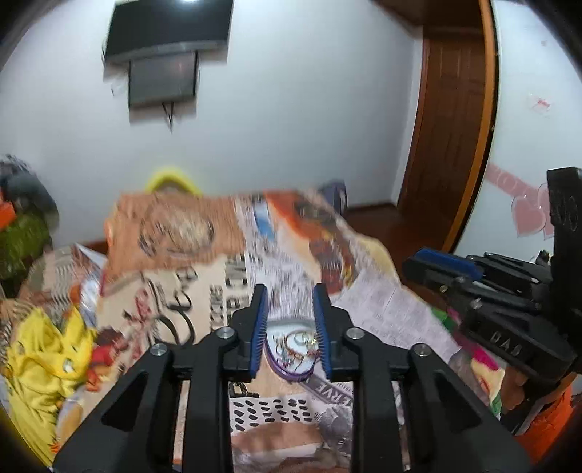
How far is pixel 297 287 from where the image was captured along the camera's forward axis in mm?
431

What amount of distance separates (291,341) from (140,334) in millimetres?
260

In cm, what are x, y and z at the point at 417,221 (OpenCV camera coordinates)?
(124.7, -12.9, 197.2)

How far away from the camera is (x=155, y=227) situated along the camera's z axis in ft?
1.734

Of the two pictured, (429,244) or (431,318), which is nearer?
(431,318)

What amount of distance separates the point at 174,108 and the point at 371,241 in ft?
4.096

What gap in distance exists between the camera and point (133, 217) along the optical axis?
0.525m

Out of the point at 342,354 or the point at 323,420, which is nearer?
the point at 342,354

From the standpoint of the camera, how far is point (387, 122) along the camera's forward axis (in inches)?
67.47

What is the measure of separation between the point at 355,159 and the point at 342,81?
68.2 cm

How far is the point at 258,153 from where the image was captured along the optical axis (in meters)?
1.405

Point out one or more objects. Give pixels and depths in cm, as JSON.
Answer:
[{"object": "shallow purple-rimmed tray", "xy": [276, 368], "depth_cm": 27.2}, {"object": "printed bedspread", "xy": [204, 291], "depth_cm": 37.3}]

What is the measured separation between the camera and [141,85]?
0.794m

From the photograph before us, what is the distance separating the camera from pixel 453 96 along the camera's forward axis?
125.8cm

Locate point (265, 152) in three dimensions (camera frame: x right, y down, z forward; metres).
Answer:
(-0.179, -0.550, 1.422)

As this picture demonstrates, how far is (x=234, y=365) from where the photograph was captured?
6.7 centimetres

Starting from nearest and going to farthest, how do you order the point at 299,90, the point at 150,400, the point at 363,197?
1. the point at 150,400
2. the point at 299,90
3. the point at 363,197

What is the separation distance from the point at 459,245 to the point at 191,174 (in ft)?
5.590
